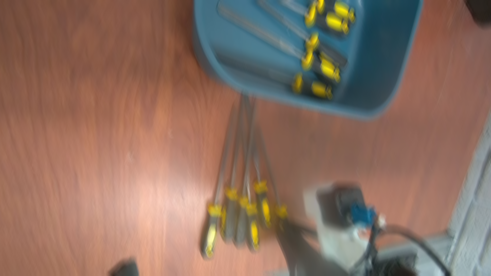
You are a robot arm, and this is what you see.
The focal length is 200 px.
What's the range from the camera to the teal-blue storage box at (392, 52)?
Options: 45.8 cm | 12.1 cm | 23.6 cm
23.6 cm
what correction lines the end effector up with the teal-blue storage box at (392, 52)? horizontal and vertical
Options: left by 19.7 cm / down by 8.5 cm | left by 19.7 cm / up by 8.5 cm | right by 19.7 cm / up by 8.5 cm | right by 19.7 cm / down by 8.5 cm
right by 19.7 cm / up by 8.5 cm
